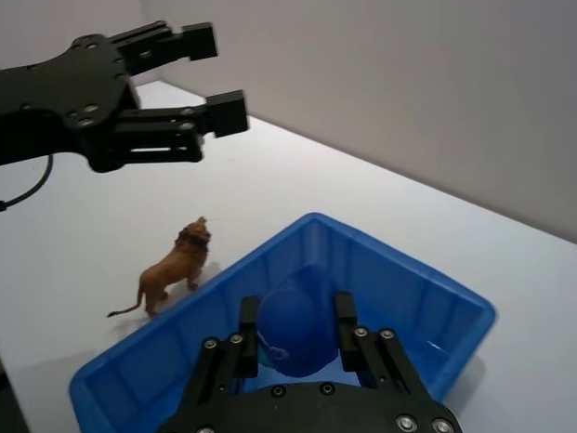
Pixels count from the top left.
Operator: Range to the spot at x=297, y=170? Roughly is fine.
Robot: 56 centimeters
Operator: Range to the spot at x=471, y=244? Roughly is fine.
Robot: 41 centimeters
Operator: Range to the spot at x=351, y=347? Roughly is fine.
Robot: 15 centimeters
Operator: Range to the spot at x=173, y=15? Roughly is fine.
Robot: 76 centimeters
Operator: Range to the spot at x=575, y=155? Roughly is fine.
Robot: 38 centimeters
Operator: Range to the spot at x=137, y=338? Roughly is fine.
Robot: 25 centimeters
